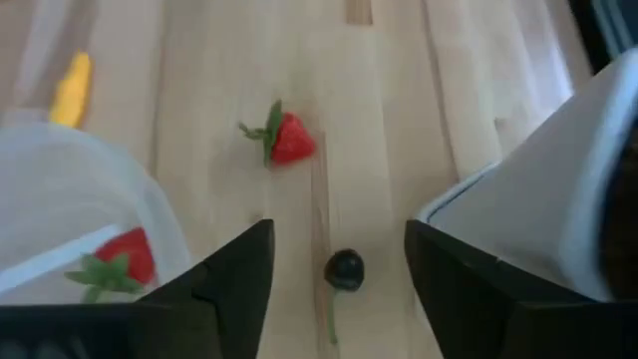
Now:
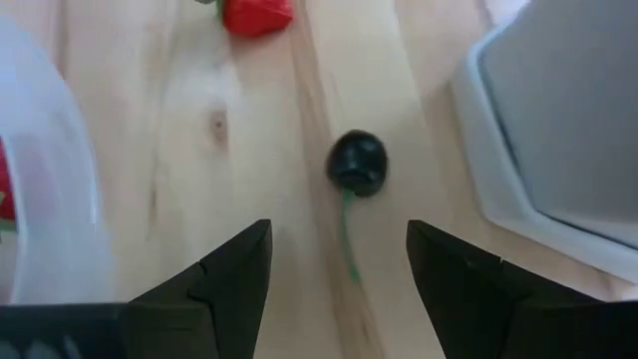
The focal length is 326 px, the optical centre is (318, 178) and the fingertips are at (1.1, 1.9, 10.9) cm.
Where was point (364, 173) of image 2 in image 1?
[349, 279]
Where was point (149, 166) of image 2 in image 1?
[210, 242]
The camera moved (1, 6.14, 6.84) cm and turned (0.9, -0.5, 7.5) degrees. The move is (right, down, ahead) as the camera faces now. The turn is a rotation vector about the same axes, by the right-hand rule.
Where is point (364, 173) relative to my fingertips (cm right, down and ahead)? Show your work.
In image 1: (349, 279)
Lens distortion: small
Corrected for the turn = (349, 279) rotated by (-0.9, 0.5, -7.5) degrees = (365, 280)
Disparity in y = 280 - 173 = 107 px
Pixels from centre = 280 - 178 = 102 px
Depth = (focal length * move down - pixels from centre * move ahead) / disparity = (326 * 6.14 - 102 * 6.84) / 107 = (2001.64 - 697.68) / 107 = 1303.96 / 107 = 12.2 cm
Right of the camera = (x - centre x) * depth / focal length = (364 - 318) * 12.2 / 326 = 1.7 cm
Down from the camera = (y - centre y) * depth / focal length = (173 - 178) * 12.2 / 326 = -0.2 cm
Offset = (right, down, depth) - fingertips = (1.7, -0.2, 12.2) - (1.1, 1.9, 10.9) = (0.6, -2.1, 1.3) cm
Between the fingers? no
